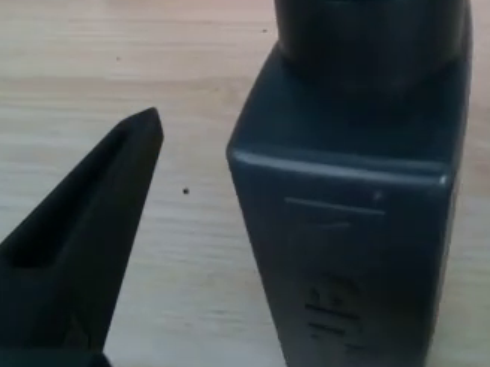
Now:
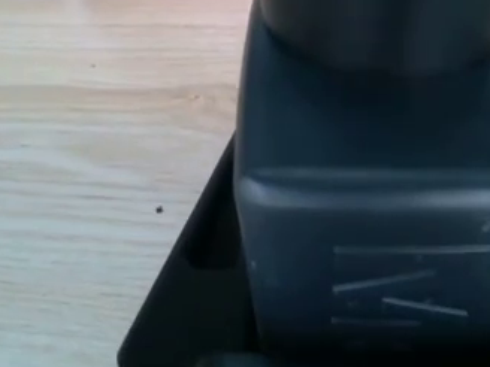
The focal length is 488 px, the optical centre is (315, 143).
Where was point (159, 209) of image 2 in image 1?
[185, 191]
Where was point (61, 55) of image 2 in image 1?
[87, 49]
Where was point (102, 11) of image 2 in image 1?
[124, 6]
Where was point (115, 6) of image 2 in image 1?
[137, 2]
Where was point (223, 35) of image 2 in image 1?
[241, 30]
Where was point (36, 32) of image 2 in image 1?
[62, 26]
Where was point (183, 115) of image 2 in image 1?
[205, 105]
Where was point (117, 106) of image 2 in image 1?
[142, 96]
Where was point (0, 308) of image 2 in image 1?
hidden
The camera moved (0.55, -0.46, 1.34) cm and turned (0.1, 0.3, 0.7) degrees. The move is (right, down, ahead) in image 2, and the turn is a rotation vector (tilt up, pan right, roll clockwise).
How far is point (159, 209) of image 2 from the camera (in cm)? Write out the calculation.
Same point in image 1: (185, 191)
Lens distortion: small
Corrected for the turn = (185, 191) rotated by (-0.1, -0.3, -0.7) degrees = (183, 194)
Shift in x = 183 − 159 = 24 px
Pixels from centre = 183 − 315 = -132 px
Depth = (focal length × move right − pixels from centre × move ahead) / shift = (488 × 0.55 − (-132) × 1.34) / 24 = (268.4 − (-176.88)) / 24 = 445.28 / 24 = 18.6 cm
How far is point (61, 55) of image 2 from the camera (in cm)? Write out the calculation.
Same point in image 1: (87, 49)
Lens distortion: small
Corrected for the turn = (87, 49) rotated by (-0.1, -0.3, -0.7) degrees = (83, 52)
Shift in x = 83 − 61 = 22 px
Pixels from centre = 83 − 315 = -232 px
Depth = (focal length × move right − pixels from centre × move ahead) / shift = (488 × 0.55 − (-232) × 1.34) / 22 = (268.4 − (-310.88)) / 22 = 579.28 / 22 = 26.3 cm
